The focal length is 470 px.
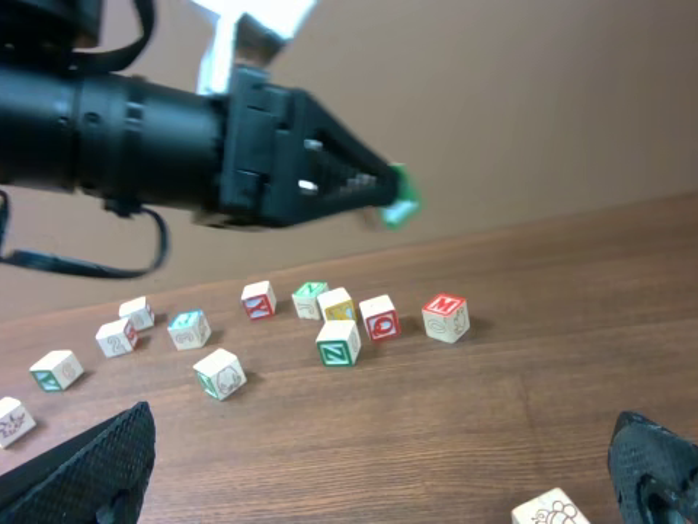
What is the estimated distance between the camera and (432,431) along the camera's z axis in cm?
33.6

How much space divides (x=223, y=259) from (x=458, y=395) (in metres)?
0.42

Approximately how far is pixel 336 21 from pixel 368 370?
382 mm

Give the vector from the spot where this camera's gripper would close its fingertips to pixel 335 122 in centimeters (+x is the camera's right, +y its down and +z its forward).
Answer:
(-1.3, -10.4, 14.3)

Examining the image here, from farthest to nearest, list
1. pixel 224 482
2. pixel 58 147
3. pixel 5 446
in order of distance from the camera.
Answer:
pixel 5 446, pixel 224 482, pixel 58 147

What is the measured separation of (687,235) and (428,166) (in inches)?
11.84

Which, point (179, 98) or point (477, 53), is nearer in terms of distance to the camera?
point (179, 98)

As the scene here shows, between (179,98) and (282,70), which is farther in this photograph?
(282,70)

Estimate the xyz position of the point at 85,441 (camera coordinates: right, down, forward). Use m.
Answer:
(-0.042, 0.029, 0.079)

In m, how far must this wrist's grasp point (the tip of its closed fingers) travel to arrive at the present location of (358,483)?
0.25

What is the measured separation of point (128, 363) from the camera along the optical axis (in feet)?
1.77

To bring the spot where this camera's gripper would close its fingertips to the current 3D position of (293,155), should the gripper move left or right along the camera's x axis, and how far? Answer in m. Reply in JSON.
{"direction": "left", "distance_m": 0.032}

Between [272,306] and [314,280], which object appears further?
[314,280]

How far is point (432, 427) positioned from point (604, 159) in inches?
16.66

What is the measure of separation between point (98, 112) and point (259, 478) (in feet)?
0.85

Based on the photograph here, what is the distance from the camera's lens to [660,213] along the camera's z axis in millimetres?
541

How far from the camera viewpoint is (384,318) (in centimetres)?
44.6

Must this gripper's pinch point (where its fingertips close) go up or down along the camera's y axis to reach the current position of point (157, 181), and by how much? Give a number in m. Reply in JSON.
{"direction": "up", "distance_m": 0.071}

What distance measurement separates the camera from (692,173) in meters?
0.56

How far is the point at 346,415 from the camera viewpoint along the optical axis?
0.37 m

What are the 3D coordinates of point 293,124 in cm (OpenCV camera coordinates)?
(-2.5, -6.4, 22.1)

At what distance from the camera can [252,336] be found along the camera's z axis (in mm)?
519

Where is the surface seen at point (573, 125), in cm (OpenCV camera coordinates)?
(27.3, -16.5, 55.1)

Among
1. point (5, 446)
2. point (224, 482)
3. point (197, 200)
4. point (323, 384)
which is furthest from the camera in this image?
point (5, 446)

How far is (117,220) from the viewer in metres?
0.66

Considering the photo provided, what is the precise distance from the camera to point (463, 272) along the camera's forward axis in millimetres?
530

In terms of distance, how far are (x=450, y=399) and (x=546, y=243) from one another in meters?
0.27
